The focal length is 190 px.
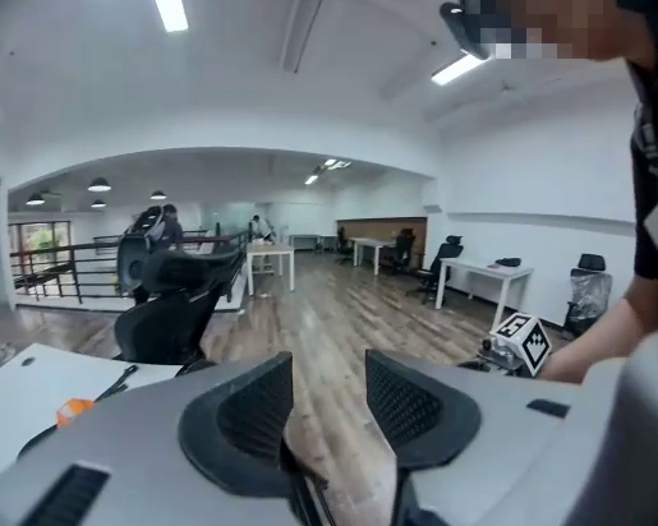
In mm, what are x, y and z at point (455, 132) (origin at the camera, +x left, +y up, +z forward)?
(-2214, 2284, 2686)

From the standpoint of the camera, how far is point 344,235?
19.102 ft

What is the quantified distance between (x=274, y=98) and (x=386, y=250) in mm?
3723

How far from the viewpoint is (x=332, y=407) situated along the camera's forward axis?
3.645 feet

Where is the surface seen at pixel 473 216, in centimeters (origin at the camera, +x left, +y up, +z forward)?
(-230.8, 74.7, 267.5)

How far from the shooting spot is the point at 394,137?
2.68 metres

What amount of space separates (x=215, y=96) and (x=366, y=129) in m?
2.14

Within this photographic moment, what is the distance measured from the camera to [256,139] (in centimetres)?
213.0

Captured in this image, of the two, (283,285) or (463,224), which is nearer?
(463,224)

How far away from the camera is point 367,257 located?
5.31 m

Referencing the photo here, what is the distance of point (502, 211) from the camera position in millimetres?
2216

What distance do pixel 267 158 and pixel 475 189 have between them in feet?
13.54

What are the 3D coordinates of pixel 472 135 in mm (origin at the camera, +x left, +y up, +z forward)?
(-2335, 2068, 2432)

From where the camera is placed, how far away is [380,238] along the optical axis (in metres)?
4.70

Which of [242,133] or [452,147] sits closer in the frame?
[242,133]

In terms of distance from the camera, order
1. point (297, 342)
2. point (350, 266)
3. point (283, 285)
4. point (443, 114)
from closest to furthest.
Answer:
point (297, 342) → point (443, 114) → point (283, 285) → point (350, 266)

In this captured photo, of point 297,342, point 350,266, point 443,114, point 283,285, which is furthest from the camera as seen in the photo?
point 350,266

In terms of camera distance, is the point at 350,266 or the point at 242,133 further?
the point at 350,266

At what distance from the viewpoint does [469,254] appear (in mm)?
2788

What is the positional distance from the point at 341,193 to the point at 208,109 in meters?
3.90

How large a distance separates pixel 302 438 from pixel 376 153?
3.29 meters

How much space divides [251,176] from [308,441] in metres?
4.56

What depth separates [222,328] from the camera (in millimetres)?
2001
